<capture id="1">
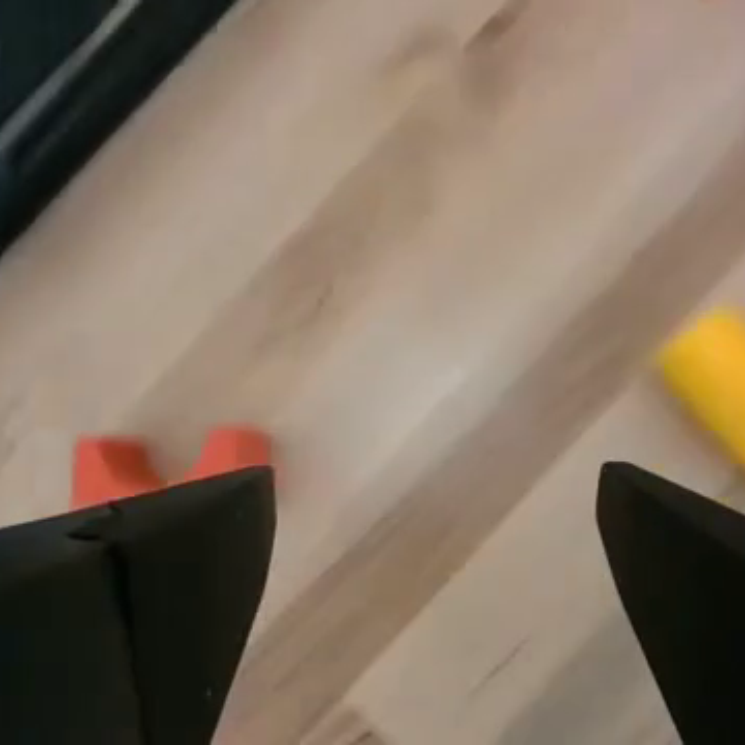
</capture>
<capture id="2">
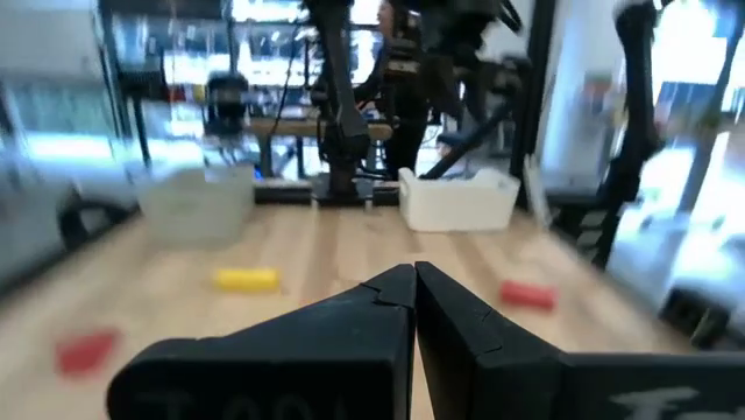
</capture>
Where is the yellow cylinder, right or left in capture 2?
Left.
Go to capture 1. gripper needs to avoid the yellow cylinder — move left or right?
Left.
